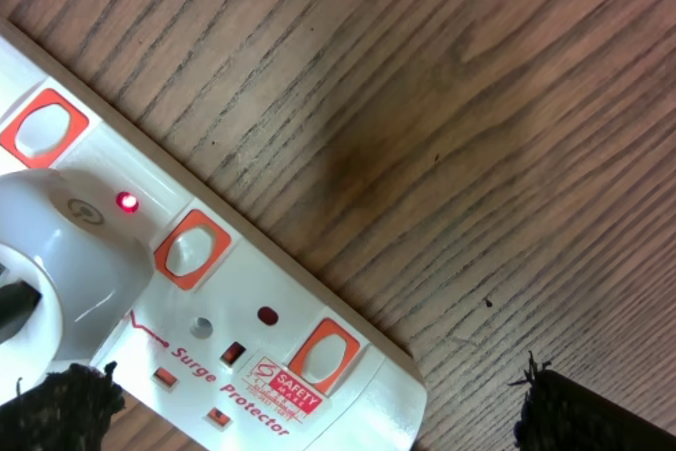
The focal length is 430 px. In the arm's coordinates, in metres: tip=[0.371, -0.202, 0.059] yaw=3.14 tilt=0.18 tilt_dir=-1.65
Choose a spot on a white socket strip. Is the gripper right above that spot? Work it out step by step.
White socket strip: pixel (248, 355)
Spot straight below the gripper: (318, 304)
Error right in the picture ≈ -0.023 m
Error up in the picture ≈ -0.016 m
Picture right, in the arm's axes = (cos(yaw), sin(yaw)) = (cos(3.14), sin(3.14)) = (-1.000, 0.002)
Picture up, in the arm's axes = (-sin(yaw), cos(yaw)) = (-0.002, -1.000)
Move = error right × picture right + error up × picture up = -0.023 × (-1.000, 0.002) + (-0.016) × (-0.002, -1.000) = (0.023, 0.016) m
New position = tip + move = (0.371, -0.202) + (0.023, 0.016) = (0.394, -0.186) m
Distance to move = √(0.023² + 0.016²) = 0.028 m
Lined up (within 0.02 m)? 0.028 ≥ 0.02, so no
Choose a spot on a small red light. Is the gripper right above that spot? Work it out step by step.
Small red light: pixel (127, 200)
Spot straight below the gripper: (318, 304)
Error right in the picture ≈ -0.058 m
Error up in the picture ≈ 0.034 m
Picture right, in the arm's axes = (cos(yaw), sin(yaw)) = (cos(3.14), sin(3.14)) = (-1.000, 0.002)
Picture up, in the arm's axes = (-sin(yaw), cos(yaw)) = (-0.002, -1.000)
Move = error right × picture right + error up × picture up = -0.058 × (-1.000, 0.002) + 0.034 × (-0.002, -1.000) = (0.058, -0.034) m
New position = tip + move = (0.371, -0.202) + (0.058, -0.034) = (0.429, -0.236) m
Distance to move = √(0.058² + (-0.034)²) = 0.067 m
Lined up (within 0.02 m)? 0.067 ≥ 0.02, so no
